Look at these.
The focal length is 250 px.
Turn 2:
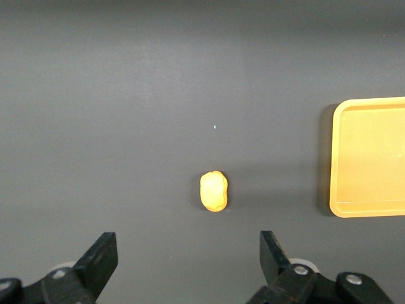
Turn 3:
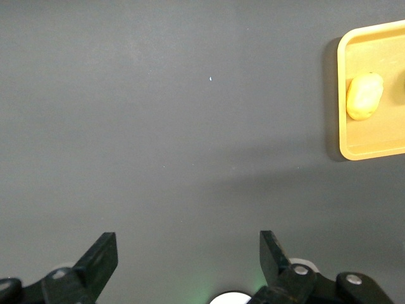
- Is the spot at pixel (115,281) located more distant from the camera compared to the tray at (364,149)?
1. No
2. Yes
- 2
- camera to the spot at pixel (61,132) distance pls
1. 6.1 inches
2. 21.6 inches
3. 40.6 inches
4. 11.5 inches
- 2
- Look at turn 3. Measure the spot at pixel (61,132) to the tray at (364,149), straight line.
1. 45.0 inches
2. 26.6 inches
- 2
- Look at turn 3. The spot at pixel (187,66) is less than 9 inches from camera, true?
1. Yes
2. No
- 2
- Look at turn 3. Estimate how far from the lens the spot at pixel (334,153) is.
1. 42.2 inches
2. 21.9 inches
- 2
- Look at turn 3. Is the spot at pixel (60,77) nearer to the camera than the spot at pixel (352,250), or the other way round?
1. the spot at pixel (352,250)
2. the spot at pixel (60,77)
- 2
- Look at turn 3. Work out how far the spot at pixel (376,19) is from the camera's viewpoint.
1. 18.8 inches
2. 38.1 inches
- 1
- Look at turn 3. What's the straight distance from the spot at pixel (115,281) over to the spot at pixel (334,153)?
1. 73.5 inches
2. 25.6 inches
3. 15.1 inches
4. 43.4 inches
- 2
